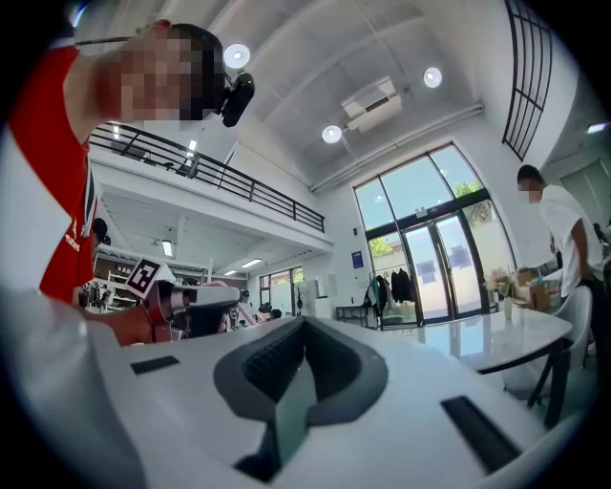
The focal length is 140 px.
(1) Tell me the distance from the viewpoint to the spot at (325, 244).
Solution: The depth is 4051 mm.
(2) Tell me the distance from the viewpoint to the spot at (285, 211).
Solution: The depth is 3771 mm.
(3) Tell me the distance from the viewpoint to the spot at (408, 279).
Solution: The depth is 2707 mm.
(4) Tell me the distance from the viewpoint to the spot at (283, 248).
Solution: The depth is 4415 mm.
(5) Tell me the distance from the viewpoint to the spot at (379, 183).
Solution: The depth is 4008 mm.
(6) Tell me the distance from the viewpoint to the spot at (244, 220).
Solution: The depth is 2602 mm.
